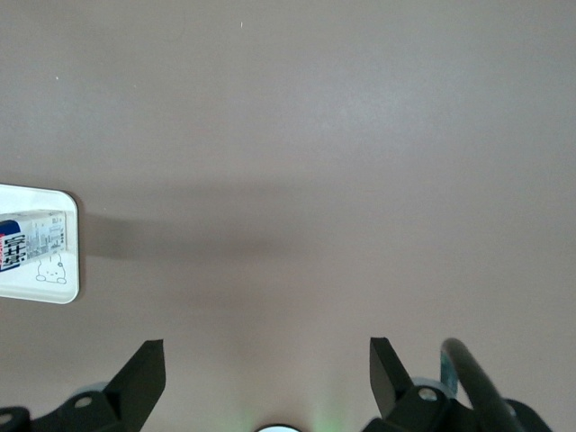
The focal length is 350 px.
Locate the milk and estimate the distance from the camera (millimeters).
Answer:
(20, 241), 530 millimeters

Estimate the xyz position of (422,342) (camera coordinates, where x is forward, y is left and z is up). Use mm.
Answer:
(655, -250, -236)

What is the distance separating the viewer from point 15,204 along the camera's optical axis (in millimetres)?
633

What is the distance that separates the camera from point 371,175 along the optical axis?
59.2 centimetres

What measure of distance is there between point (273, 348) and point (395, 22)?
1.994 ft

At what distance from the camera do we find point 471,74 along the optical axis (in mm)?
548

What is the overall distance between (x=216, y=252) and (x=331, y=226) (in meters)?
0.215

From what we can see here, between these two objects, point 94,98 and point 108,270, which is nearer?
point 94,98

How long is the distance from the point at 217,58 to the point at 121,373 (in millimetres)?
548

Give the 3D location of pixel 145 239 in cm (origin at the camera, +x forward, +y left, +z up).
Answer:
(64.1, 26.7, -4.1)

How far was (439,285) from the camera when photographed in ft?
2.061

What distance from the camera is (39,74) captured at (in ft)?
1.923

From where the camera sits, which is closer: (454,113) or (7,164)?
(454,113)

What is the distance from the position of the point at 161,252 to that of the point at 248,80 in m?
0.344

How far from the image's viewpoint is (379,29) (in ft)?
1.776

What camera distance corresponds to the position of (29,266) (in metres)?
0.660

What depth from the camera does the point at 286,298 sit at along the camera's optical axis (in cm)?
65.1

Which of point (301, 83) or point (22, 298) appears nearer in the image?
point (301, 83)
